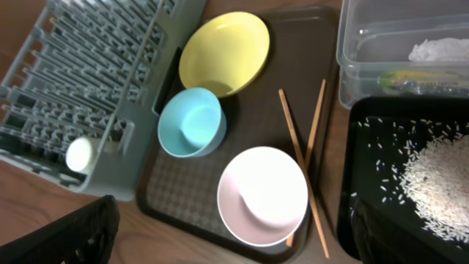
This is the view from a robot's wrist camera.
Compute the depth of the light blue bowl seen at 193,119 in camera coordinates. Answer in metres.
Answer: 0.435 m
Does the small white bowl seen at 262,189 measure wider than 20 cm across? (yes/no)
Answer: no
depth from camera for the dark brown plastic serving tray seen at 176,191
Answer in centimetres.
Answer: 40.3 cm
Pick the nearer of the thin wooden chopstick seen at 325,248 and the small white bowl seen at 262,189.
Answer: the thin wooden chopstick
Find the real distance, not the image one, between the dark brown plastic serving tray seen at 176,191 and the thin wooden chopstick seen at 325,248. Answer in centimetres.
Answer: 24.1 cm
